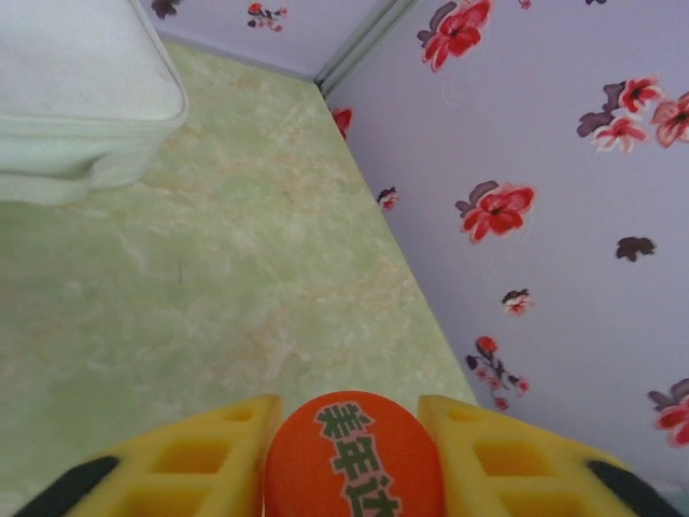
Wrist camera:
From the look of it, the point at 603,129 is 0.53 m from the camera.
In this photo, of the point at 576,172 and the point at 209,359, the more distant one is the point at 576,172.
The camera is separated from the point at 528,220 by 0.60 m.
In camera coordinates, the point at 142,121 has a depth of 0.31 m.
The camera depth at the point at 296,82 is 0.68 m.
Along the camera's viewing axis, the point at 369,269 is 0.58 m out.
The straight-line distance between the point at 142,121 and the point at 528,220 is 0.51 m.
The direct distance between the point at 369,269 and the point at 603,129 works out to 0.35 m.
